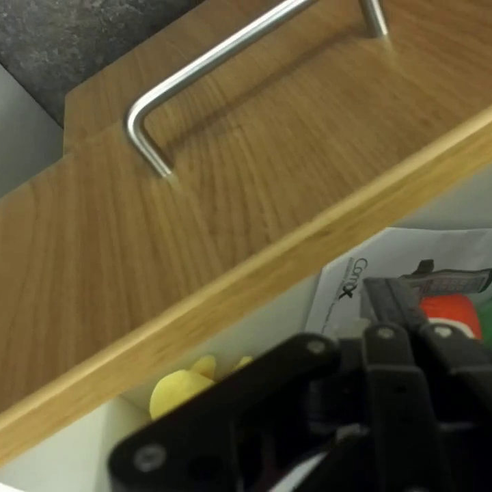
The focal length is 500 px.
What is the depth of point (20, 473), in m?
0.218
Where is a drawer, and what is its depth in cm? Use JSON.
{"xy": [93, 282], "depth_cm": 17.3}
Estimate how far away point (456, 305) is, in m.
0.357
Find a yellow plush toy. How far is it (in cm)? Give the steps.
Pixel: (185, 383)
Edges: (149, 403), (215, 366)
Apparent span = √((215 - 149)² + (403 - 366)²) = 76 px
Real span ≈ 4.8 cm
Distance = focal length × real span / apparent span = 500 × 4.8 / 76 = 31.6 cm
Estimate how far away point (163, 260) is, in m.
0.162
